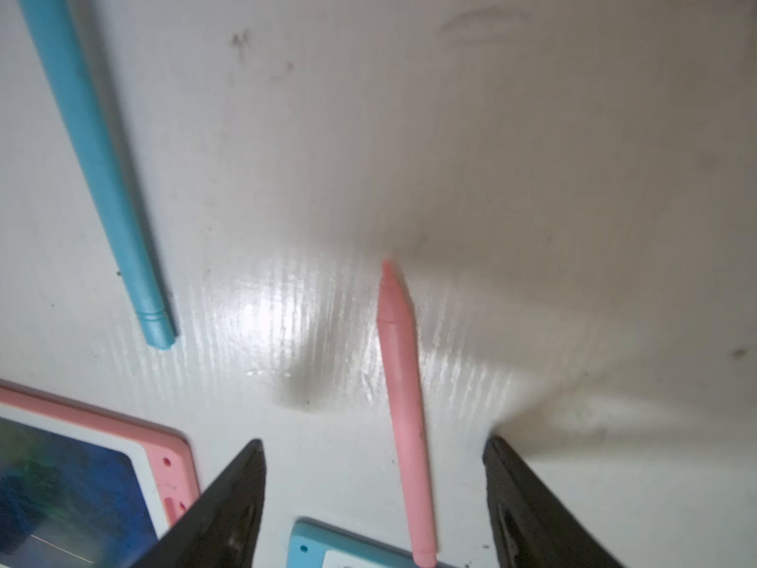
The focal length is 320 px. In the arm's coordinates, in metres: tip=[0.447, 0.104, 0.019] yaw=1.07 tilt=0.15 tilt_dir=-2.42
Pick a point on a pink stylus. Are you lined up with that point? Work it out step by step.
Pink stylus: at (393, 314)
Where the gripper would land: (373, 439)
Gap right in the image ≈ 0.005 m
Gap up in the image ≈ 0.045 m
Image right, in the arm's axes = (cos(yaw), sin(yaw)) = (cos(1.07), sin(1.07)) = (0.480, 0.877)
Image up, in the arm's axes = (-sin(yaw), cos(yaw)) = (-0.877, 0.480)
Move = gap right × image right + gap up × image up = 0.005 × (0.480, 0.877) + 0.045 × (-0.877, 0.480) = (-0.037, 0.026) m
Target = tip + move = (0.447, 0.104) + (-0.037, 0.026) = (0.410, 0.130) m
Distance to move = √((-0.037)² + 0.026²) = 0.045 m
Lined up (within 0.02 m)? 0.045 ≥ 0.02, so no
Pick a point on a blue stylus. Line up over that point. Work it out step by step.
Blue stylus: at (56, 50)
Where the gripper would land: (373, 439)
Gap right in the image ≈ -0.064 m
Gap up in the image ≈ 0.097 m
Image right, in the arm's axes = (cos(yaw), sin(yaw)) = (cos(1.07), sin(1.07)) = (0.480, 0.877)
Image up, in the arm's axes = (-sin(yaw), cos(yaw)) = (-0.877, 0.480)
Move = gap right × image right + gap up × image up = -0.064 × (0.480, 0.877) + 0.097 × (-0.877, 0.480) = (-0.116, -0.010) m
Target = tip + move = (0.447, 0.104) + (-0.116, -0.010) = (0.331, 0.094) m
Distance to move = √((-0.116)² + (-0.010)²) = 0.116 m
Lined up already (within 0.02 m)? 0.116 ≥ 0.02, so no
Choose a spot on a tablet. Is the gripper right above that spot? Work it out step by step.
Tablet: at (47, 483)
Where the gripper would land: (373, 439)
Gap right in the image ≈ -0.155 m
Gap up in the image ≈ -0.060 m
Image right, in the arm's axes = (cos(yaw), sin(yaw)) = (cos(1.07), sin(1.07)) = (0.480, 0.877)
Image up, in the arm's axes = (-sin(yaw), cos(yaw)) = (-0.877, 0.480)
Move = gap right × image right + gap up × image up = -0.155 × (0.480, 0.877) + (-0.060) × (-0.877, 0.480) = (-0.022, -0.165) m
Target = tip + move = (0.447, 0.104) + (-0.022, -0.165) = (0.425, -0.061) m
Distance to move = √((-0.022)² + (-0.165)²) = 0.166 m
Lined up (within 0.02 m)? 0.166 ≥ 0.02, so no
